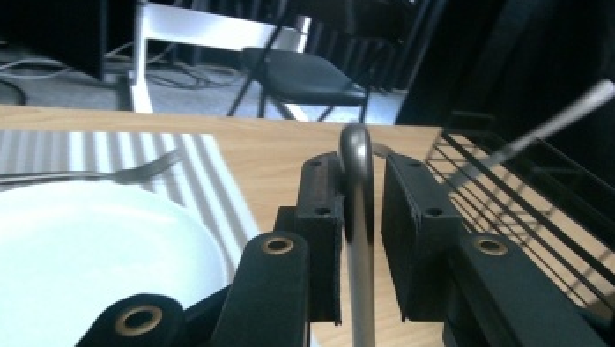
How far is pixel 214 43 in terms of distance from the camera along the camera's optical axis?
184.5cm

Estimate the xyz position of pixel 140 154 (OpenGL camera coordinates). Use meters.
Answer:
(-0.178, 0.021, -0.414)

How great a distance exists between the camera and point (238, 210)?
1.253 feet

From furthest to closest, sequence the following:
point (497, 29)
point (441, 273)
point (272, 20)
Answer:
point (272, 20) > point (497, 29) > point (441, 273)

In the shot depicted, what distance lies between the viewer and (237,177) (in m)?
0.429

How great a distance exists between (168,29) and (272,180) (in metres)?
1.554

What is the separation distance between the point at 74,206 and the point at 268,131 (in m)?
0.271

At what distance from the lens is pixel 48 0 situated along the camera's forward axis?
1464 mm

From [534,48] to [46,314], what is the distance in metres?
1.611

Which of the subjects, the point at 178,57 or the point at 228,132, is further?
the point at 178,57

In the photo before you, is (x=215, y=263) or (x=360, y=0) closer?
(x=215, y=263)

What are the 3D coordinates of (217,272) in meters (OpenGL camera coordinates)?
(-0.068, -0.075, -0.292)

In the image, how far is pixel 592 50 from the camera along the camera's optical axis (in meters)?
1.199

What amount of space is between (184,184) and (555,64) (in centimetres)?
141.5

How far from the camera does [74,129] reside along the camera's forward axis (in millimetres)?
420

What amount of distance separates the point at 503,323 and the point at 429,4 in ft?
8.727

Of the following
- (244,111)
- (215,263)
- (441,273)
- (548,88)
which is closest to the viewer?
(441,273)

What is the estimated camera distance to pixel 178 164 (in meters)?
0.417

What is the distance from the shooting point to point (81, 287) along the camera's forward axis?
0.271 m

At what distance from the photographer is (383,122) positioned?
7.360ft

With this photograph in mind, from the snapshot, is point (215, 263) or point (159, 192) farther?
point (159, 192)

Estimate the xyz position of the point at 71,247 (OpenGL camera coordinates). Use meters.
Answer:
(-0.178, -0.056, -0.294)

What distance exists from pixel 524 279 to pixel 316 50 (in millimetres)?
2309
